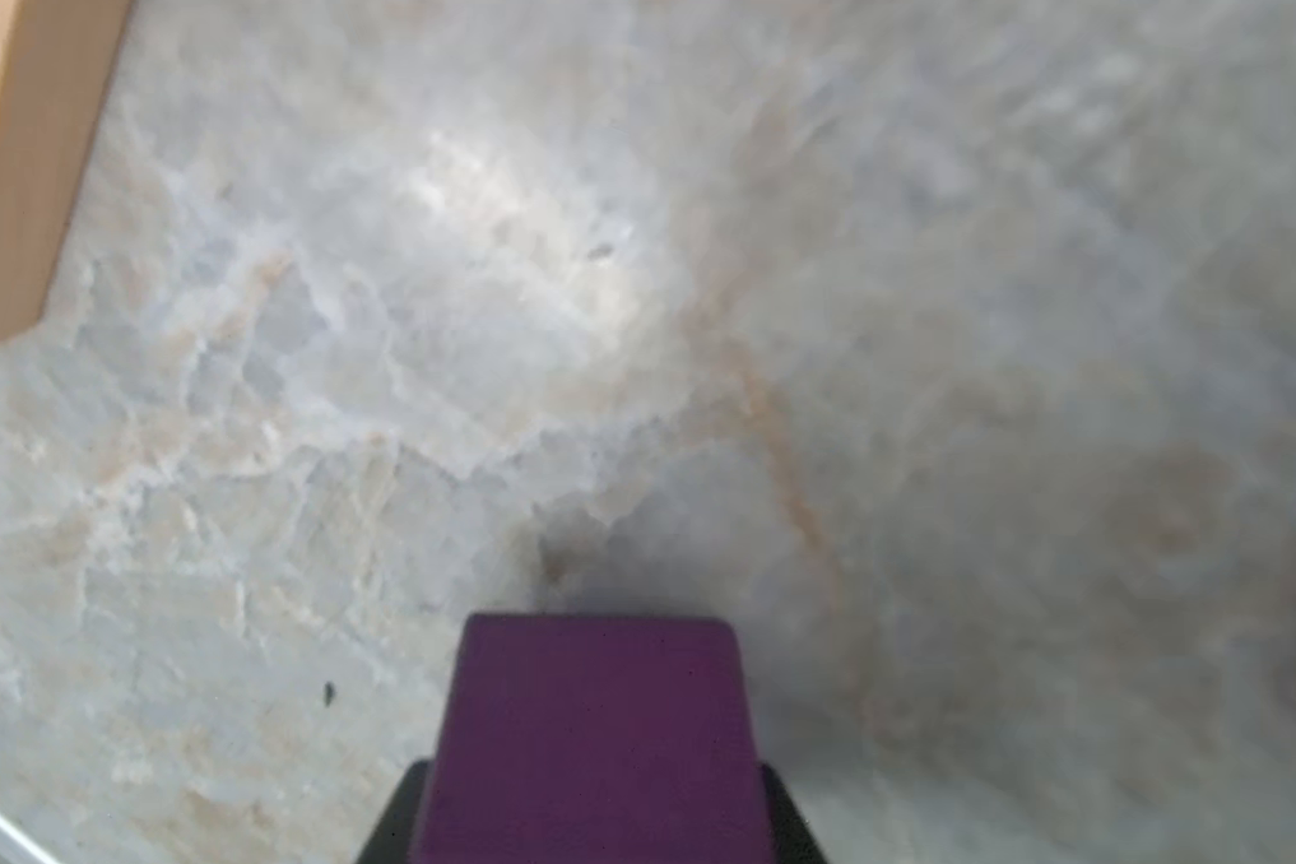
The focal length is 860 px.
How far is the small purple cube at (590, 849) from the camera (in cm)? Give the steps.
True span ≈ 3.0 cm
Edge pixels: (412, 849), (771, 849)
Apparent span = 771 − 412 = 359 px
Depth = focal length × true span / apparent span = 860 × 3.0 / 359 = 7.2 cm
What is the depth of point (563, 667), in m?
0.089
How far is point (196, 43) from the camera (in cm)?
8.9
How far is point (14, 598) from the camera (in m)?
0.128
